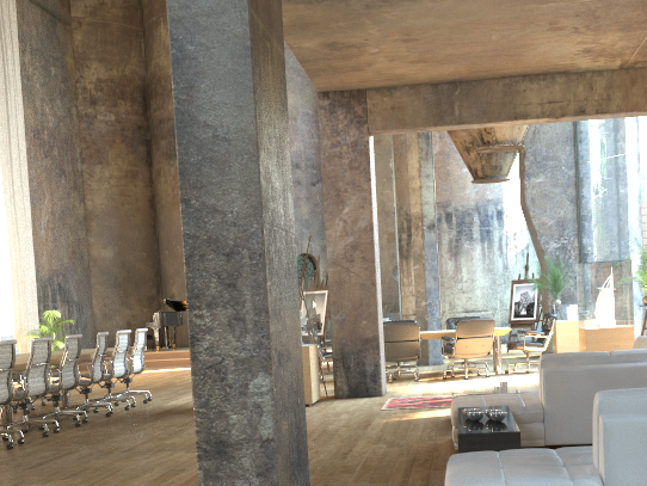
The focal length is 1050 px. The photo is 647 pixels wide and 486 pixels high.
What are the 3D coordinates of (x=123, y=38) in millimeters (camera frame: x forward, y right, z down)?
(29068, -5311, -5356)

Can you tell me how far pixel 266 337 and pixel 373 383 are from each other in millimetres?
7739

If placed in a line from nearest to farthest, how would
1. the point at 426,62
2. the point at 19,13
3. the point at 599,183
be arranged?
the point at 426,62 → the point at 19,13 → the point at 599,183

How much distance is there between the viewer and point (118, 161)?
28.6 metres

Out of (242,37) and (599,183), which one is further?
(599,183)

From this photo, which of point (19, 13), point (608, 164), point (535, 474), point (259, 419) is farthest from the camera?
point (608, 164)

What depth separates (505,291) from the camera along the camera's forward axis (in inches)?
1047

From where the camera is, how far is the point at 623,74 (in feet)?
42.7

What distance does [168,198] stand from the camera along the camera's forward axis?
28232 millimetres

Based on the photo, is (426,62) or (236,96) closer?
(236,96)

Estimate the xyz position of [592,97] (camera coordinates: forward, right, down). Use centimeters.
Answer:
(1305, 328, -175)

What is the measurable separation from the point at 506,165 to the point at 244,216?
56.4ft

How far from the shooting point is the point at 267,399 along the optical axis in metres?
5.61

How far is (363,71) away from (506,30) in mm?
2048

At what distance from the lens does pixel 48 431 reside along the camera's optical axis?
1121 cm

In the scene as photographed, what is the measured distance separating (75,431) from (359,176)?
4.78 m

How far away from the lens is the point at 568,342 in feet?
56.6

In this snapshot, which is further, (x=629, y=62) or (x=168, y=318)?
(x=168, y=318)

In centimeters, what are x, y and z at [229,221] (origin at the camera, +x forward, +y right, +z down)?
(568, -50, -11)

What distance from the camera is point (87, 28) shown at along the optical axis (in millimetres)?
28473

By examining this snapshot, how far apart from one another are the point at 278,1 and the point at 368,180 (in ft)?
22.0

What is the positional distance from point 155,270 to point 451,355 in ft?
50.5

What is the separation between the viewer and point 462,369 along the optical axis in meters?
15.5
